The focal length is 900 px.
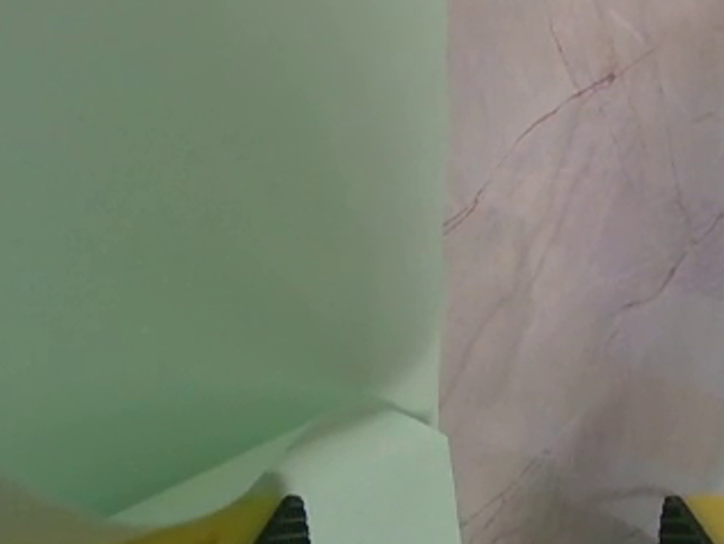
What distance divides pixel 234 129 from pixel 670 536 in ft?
0.189

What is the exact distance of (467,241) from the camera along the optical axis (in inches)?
4.61

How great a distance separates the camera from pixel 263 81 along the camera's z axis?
85 mm

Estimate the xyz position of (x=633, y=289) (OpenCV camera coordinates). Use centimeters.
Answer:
(5.0, 0.3, 16.1)

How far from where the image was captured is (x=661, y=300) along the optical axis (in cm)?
17.1

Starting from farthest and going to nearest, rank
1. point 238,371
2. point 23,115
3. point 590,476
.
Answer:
point 590,476 → point 238,371 → point 23,115

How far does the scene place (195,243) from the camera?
0.084 m

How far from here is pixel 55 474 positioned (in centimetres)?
8.0

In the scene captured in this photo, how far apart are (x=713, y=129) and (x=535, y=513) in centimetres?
8.2

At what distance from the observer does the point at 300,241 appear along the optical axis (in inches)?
3.68

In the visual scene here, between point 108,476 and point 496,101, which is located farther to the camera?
point 496,101

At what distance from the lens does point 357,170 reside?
0.097m

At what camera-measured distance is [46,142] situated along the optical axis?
7.1 cm

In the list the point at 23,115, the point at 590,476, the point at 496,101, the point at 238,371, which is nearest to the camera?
the point at 23,115

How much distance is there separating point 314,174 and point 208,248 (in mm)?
14

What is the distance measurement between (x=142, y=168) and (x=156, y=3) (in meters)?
0.014

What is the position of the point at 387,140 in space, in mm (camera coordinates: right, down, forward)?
(3, -15, 99)

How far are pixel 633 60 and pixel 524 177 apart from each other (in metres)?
0.033

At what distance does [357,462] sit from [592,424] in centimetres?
7.0

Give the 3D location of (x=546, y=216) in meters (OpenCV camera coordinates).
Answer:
(0.027, -0.008, 0.131)

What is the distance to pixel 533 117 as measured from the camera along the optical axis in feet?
0.397

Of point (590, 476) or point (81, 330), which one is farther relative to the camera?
point (590, 476)
